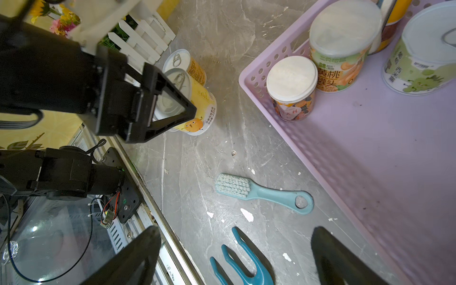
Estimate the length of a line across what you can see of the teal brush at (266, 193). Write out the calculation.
Physical span ≈ 15.8 cm
Edge pixels: (216, 181), (313, 205)
Span in the image = √((313 - 216)² + (205 - 181)²) = 100 px
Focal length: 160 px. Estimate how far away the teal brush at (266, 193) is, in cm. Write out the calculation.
Distance = focal length × physical span / span in the image = 160 × 15.8 / 100 = 25.3 cm
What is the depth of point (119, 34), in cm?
39.9
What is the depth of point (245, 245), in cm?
24.6
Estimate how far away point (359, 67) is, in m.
0.222
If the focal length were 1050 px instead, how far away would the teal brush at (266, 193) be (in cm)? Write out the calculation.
Distance = focal length × physical span / span in the image = 1050 × 15.8 / 100 = 165.9 cm
